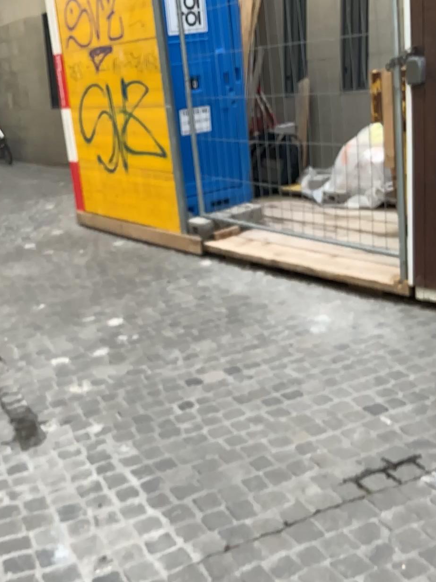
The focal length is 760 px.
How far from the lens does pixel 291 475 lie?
2780 mm

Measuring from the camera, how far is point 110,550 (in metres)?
2.44

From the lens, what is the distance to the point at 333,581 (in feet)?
7.23

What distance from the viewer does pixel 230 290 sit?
16.1 feet

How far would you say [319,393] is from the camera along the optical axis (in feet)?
11.1

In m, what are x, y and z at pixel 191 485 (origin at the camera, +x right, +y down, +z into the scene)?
(-0.10, 0.72, 2.78)

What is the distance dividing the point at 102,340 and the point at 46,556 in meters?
1.97

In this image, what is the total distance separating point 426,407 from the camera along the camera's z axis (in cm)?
316

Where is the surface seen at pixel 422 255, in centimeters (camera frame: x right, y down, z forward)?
(111, -19, 424)

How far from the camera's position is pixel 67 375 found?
153 inches

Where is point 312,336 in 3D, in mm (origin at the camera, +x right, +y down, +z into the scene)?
(497, 242, 4043)

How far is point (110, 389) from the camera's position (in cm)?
366

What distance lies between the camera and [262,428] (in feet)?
10.3
